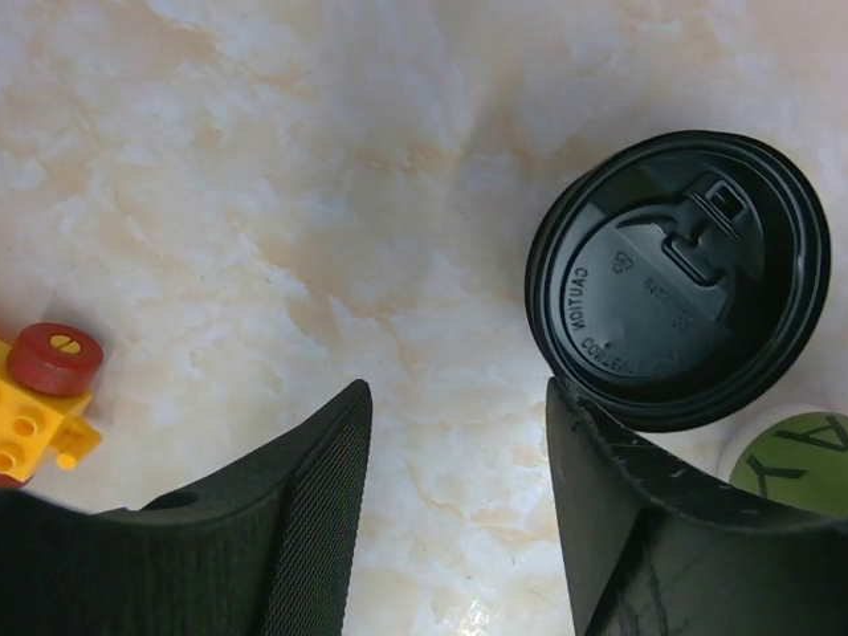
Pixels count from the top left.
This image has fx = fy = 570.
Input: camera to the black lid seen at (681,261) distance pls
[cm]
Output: Roughly 17.7 centimeters.
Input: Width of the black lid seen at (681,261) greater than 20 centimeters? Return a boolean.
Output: False
